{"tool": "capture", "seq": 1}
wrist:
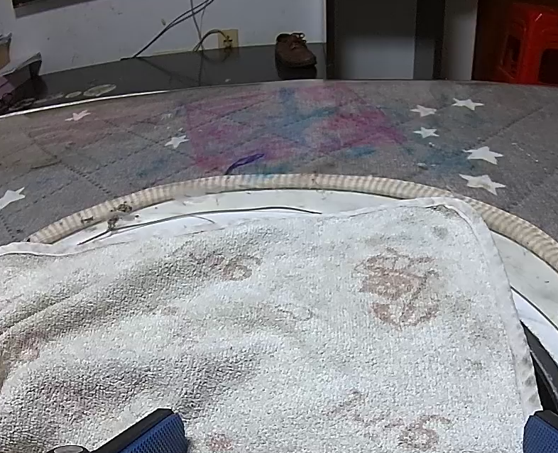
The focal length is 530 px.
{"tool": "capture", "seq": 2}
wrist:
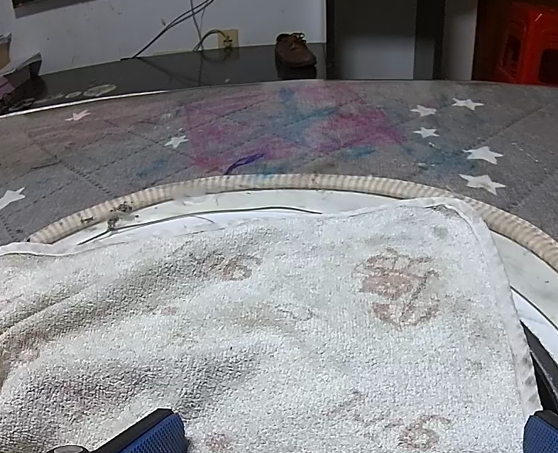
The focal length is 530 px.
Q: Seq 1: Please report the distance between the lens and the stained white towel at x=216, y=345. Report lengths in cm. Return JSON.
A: {"estimate_cm": 19.2}
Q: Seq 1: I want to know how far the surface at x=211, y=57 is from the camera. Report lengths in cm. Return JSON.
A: {"estimate_cm": 209.8}
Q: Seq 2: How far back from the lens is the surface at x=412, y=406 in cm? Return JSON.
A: {"estimate_cm": 16.3}
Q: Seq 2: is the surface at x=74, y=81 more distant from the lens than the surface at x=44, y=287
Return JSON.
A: {"estimate": true}
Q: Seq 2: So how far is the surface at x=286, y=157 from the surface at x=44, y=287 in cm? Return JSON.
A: {"estimate_cm": 16.5}
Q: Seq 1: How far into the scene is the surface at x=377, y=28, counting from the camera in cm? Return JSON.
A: {"estimate_cm": 201.5}
